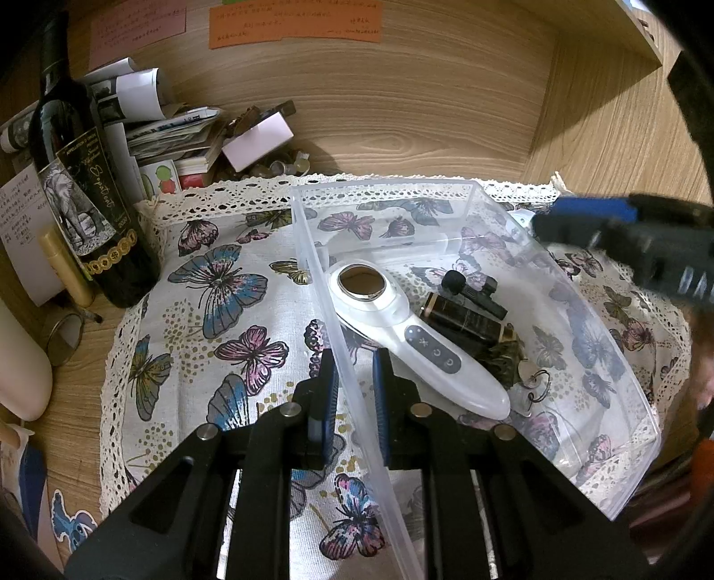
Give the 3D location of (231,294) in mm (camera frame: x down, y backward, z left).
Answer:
(4, -202, 99)

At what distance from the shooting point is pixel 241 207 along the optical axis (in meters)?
0.244

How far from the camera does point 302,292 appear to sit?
211 millimetres

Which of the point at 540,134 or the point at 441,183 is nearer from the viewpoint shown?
the point at 441,183

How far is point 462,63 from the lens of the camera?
0.877ft

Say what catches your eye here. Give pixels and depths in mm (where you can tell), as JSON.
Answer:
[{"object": "dark brown tube", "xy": [468, 318], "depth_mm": 189}, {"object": "small black microphone", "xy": [473, 291], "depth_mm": 206}, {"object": "clear plastic bin", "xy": [468, 192]}, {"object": "pink box", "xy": [259, 140], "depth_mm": 237}, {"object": "wine bottle", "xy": [84, 197]}]

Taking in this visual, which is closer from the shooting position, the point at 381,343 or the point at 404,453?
the point at 404,453

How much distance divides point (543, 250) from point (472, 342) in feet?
0.278

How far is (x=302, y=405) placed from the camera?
0.263ft

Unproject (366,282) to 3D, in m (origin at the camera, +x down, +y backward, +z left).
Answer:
(-0.004, -0.174, -0.006)

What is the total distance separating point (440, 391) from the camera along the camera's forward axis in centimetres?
15.3

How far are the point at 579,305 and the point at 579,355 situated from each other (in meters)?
0.093

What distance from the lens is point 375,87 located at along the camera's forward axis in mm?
284

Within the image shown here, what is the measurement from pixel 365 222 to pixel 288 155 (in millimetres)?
158

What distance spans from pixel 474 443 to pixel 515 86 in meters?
0.490

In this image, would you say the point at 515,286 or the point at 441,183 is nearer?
the point at 441,183

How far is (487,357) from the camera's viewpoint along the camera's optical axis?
0.568 ft

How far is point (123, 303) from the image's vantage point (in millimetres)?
188
